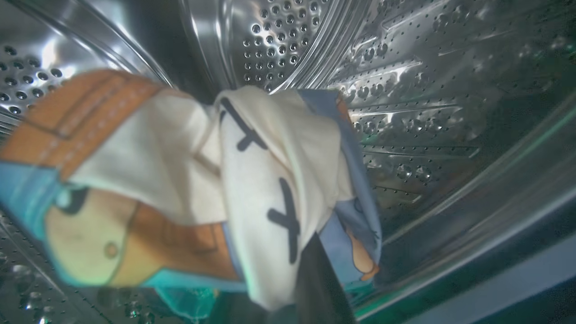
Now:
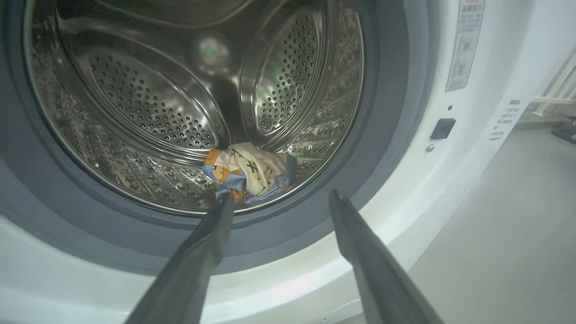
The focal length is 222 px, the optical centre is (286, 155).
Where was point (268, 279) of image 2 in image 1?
out of view
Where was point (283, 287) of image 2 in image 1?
out of view
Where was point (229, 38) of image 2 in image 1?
out of view
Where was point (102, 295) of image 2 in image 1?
out of view
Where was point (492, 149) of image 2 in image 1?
out of view
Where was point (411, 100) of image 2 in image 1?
out of view
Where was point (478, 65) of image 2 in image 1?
out of view
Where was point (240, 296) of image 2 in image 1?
out of view
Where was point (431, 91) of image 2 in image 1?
out of view
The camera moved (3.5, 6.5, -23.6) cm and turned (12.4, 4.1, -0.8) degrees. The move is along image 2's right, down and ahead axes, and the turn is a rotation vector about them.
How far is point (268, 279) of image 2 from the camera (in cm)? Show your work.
In image 1: out of view, so can't triangulate
Depth by eye: about 28.5 cm
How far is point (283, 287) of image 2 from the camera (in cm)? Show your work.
In image 1: out of view, so can't triangulate
Depth by eye: about 29.4 cm
